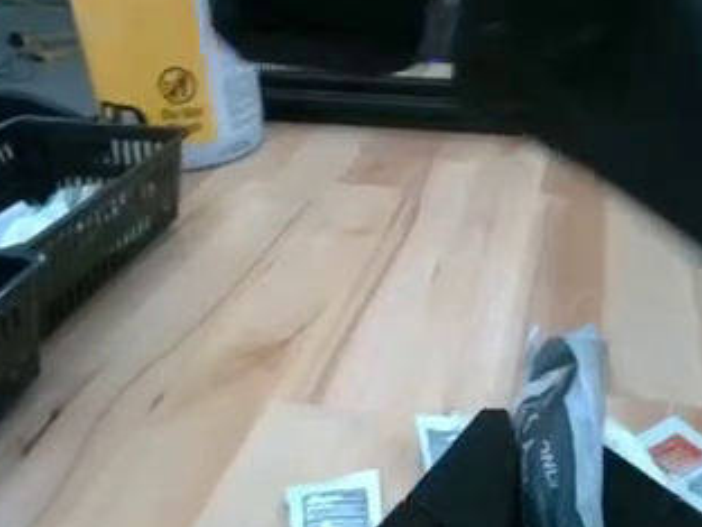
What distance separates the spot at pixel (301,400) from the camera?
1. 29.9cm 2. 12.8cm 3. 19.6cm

1.

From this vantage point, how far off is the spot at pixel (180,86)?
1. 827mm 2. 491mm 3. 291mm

2.

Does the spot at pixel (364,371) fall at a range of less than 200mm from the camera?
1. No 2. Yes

1.

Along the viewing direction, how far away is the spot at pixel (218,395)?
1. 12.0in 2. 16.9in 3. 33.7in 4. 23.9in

1.

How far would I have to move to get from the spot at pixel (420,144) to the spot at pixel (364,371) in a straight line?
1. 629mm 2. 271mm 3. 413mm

2.

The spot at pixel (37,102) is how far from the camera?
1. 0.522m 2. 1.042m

1.

